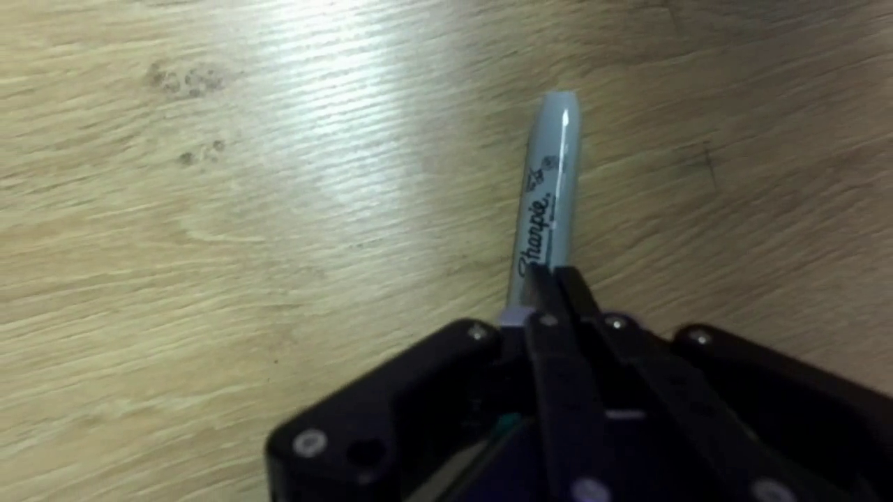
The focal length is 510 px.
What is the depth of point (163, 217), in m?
0.18
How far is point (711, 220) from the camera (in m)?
0.21
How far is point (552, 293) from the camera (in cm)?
14.6
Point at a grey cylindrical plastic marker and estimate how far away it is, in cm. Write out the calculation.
Location: (553, 143)
Edge pixels: (521, 196), (574, 203)
Size in pixels = √((574 - 521)² + (203 - 196)²) = 53 px
Real size ≈ 1.9 cm
Depth = focal length · real size / size in pixels = 510 · 1.9 / 53 = 18.3 cm
